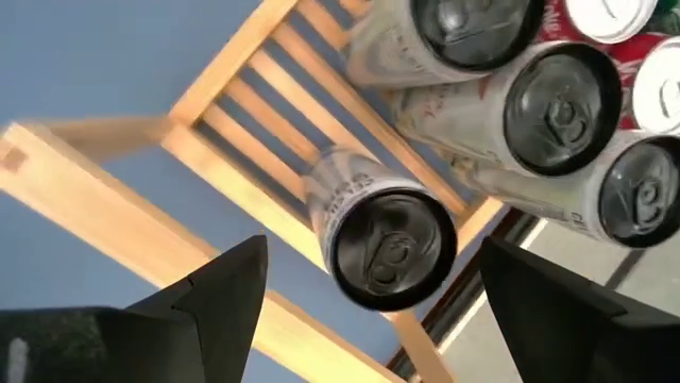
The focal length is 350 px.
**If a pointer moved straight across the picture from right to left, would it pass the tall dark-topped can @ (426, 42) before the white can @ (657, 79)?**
No

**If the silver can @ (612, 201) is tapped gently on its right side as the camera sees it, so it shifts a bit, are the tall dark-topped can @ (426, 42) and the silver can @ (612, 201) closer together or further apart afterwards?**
Closer together

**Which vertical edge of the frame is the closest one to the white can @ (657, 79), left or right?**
Right

